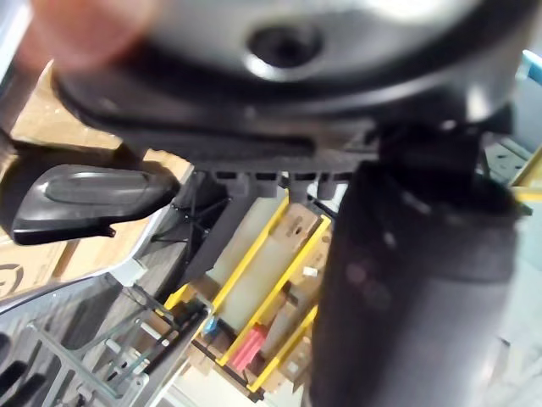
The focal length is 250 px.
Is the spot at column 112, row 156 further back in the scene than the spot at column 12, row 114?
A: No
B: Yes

B

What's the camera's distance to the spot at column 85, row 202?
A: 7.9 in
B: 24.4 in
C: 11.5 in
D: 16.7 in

D

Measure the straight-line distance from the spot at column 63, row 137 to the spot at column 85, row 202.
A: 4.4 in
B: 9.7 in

A

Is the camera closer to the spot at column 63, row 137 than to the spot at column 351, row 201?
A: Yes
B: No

B

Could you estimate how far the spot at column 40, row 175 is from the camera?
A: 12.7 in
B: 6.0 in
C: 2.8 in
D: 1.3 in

A

